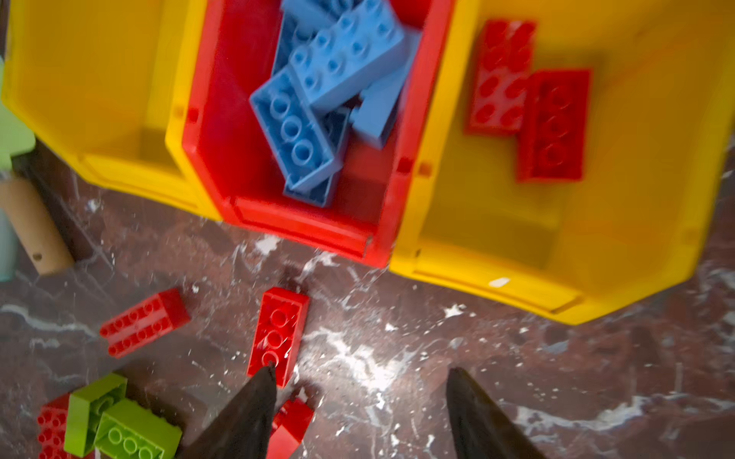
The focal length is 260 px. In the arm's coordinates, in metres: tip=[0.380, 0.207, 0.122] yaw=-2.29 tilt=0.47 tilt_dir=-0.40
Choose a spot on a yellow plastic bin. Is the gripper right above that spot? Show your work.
Yellow plastic bin: at (567, 251)
Going straight down, the gripper lands at: (377, 294)
Offset right in the picture: about 0.127 m
Offset up in the picture: about 0.036 m
Picture right, in the arm's axes = (cos(yaw), sin(yaw)) = (cos(-2.29), sin(-2.29)) = (-0.659, -0.752)
Picture up, in the arm's axes = (-sin(yaw), cos(yaw)) = (0.752, -0.659)
Move = offset right * picture right + offset up * picture up = 0.127 * (-0.659, -0.752) + 0.036 * (0.752, -0.659) = (-0.057, -0.119) m
New position = tip + move = (0.380, 0.207) + (-0.057, -0.119) = (0.323, 0.088) m
Length of the move = sqrt((-0.057)^2 + (-0.119)^2) = 0.132 m
Lined up (within 0.02 m)? 0.132 >= 0.02, so no
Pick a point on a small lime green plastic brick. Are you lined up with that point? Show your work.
Small lime green plastic brick: at (134, 434)
Going straight down, the gripper lands at: (377, 294)
Offset right in the picture: about -0.209 m
Offset up in the picture: about -0.117 m
Picture right, in the arm's axes = (cos(yaw), sin(yaw)) = (cos(-2.29), sin(-2.29)) = (-0.659, -0.752)
Picture up, in the arm's axes = (-sin(yaw), cos(yaw)) = (0.752, -0.659)
Move = offset right * picture right + offset up * picture up = -0.209 * (-0.659, -0.752) + (-0.117) * (0.752, -0.659) = (0.050, 0.234) m
New position = tip + move = (0.380, 0.207) + (0.050, 0.234) = (0.430, 0.441) m
Length of the move = sqrt(0.050^2 + 0.234^2) = 0.239 m
Lined up (within 0.02 m)? 0.239 >= 0.02, so no
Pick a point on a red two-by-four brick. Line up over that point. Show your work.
Red two-by-four brick: at (503, 54)
Going straight down, the gripper lands at: (377, 294)
Offset right in the picture: about 0.083 m
Offset up in the picture: about 0.151 m
Picture right, in the arm's axes = (cos(yaw), sin(yaw)) = (cos(-2.29), sin(-2.29)) = (-0.659, -0.752)
Picture up, in the arm's axes = (-sin(yaw), cos(yaw)) = (0.752, -0.659)
Move = offset right * picture right + offset up * picture up = 0.083 * (-0.659, -0.752) + 0.151 * (0.752, -0.659) = (0.059, -0.162) m
New position = tip + move = (0.380, 0.207) + (0.059, -0.162) = (0.439, 0.045) m
Length of the move = sqrt(0.059^2 + (-0.162)^2) = 0.172 m
Lined up before the move (within 0.02 m)? 0.172 >= 0.02, so no
